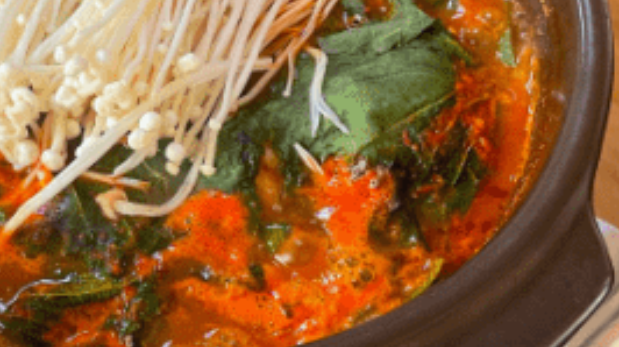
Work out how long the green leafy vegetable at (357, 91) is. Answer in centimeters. approximately 10 cm
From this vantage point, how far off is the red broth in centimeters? approximately 52 cm
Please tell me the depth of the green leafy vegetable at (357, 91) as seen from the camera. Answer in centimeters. approximately 53 cm
